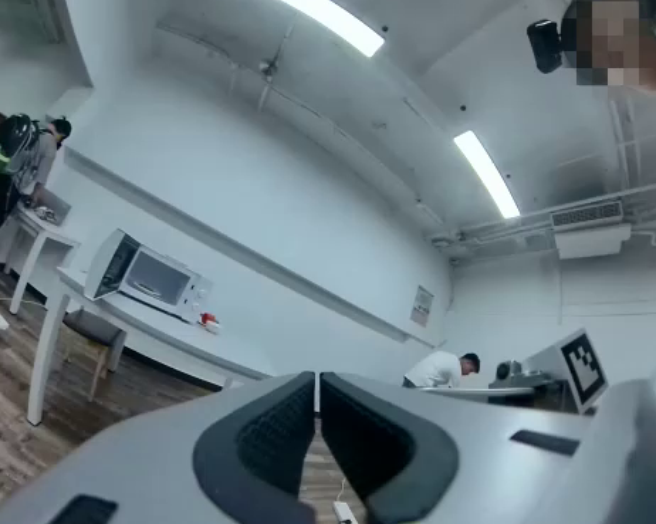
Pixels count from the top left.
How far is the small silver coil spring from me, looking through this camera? not in frame
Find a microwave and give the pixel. (148, 279)
